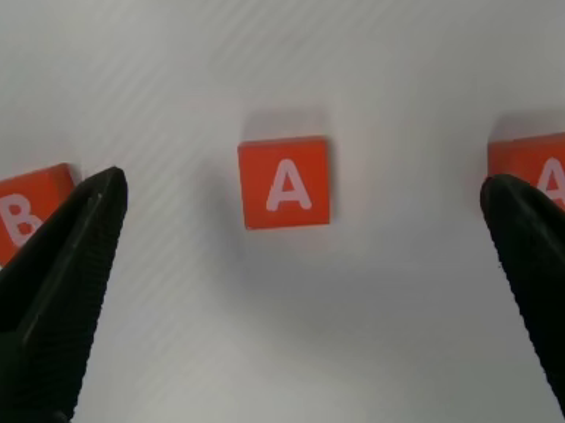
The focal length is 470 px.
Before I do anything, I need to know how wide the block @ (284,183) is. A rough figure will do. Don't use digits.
Three centimetres
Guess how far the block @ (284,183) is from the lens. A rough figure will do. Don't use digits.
Sixteen centimetres
